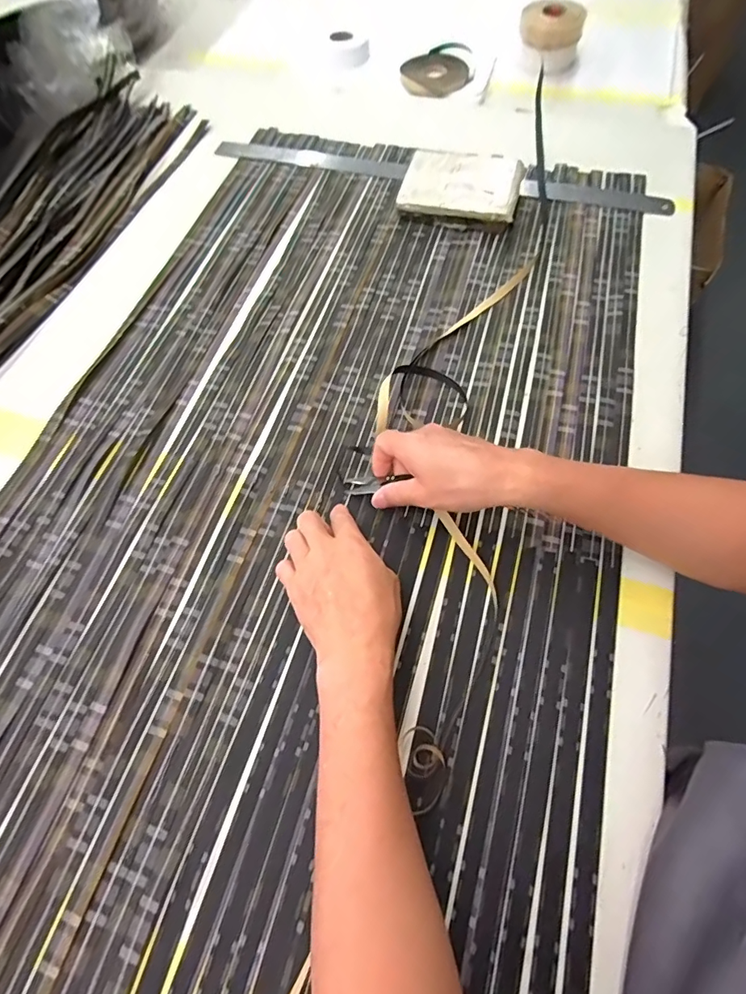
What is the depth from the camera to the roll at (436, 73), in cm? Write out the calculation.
Opposite edges: (402, 84), (471, 52)
Physical size across the line of sight: about 12.2 cm
Apparent size = sqrt((471 - 402)^2 + (84 - 52)^2) = 76 px
Focal length: about 480 px
Depth = focal length * physical size / apparent size = 480 * 12.2 / 76 = 77.1 cm
